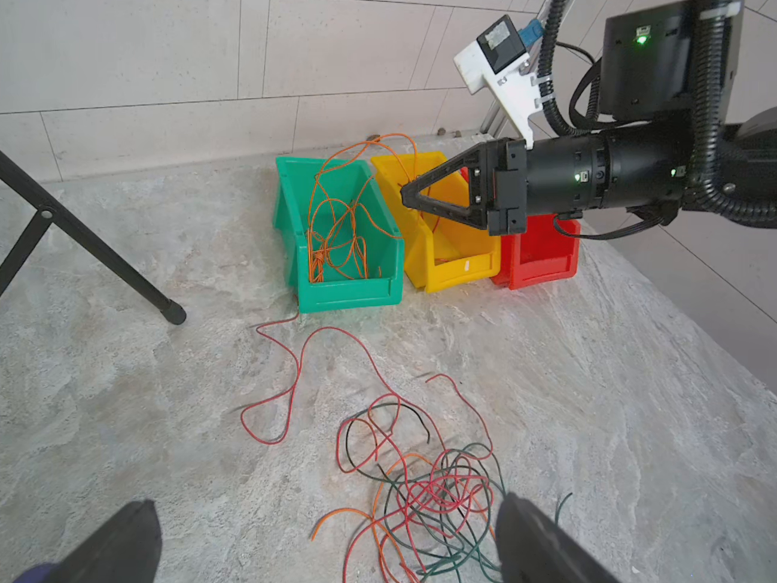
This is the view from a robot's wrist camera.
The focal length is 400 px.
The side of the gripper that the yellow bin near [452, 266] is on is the right.
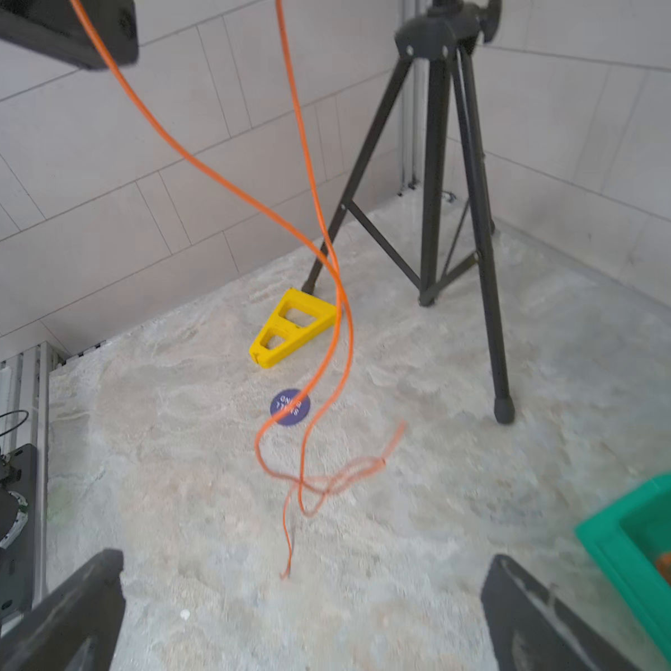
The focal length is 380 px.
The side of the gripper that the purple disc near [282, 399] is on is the left.
